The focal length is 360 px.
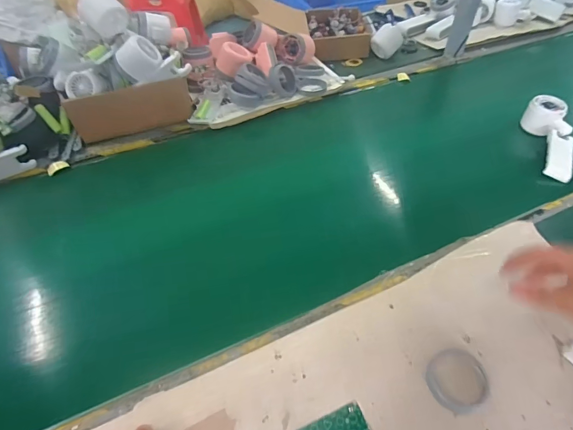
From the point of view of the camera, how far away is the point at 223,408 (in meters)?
0.352

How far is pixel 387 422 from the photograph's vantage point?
1.101 feet

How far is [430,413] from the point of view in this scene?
0.339 m

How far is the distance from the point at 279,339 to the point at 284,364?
2.7 centimetres

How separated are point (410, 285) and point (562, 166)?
379mm

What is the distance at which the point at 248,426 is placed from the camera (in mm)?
342

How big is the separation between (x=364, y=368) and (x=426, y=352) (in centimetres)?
7.0

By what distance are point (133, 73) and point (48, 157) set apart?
19.8cm

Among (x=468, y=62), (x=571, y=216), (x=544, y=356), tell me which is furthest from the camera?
(x=468, y=62)

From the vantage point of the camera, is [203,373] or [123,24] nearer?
[203,373]

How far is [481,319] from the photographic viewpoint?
1.333 feet

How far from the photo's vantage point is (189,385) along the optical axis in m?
0.370

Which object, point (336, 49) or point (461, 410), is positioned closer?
point (461, 410)

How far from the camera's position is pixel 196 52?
0.745m

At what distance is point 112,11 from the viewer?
0.591 metres

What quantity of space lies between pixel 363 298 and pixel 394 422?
0.133 metres

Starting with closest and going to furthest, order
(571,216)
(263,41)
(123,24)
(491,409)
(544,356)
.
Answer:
(491,409)
(544,356)
(571,216)
(123,24)
(263,41)

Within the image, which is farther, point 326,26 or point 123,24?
point 326,26

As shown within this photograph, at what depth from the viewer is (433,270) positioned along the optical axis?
0.442 meters

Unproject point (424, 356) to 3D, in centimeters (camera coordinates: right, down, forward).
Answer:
(14.6, 14.9, 37.3)

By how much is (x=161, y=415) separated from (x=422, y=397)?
0.253 metres

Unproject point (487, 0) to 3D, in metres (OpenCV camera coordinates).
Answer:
(0.532, -0.564, 0.928)

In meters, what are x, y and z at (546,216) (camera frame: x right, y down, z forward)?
(0.376, 0.002, 0.502)
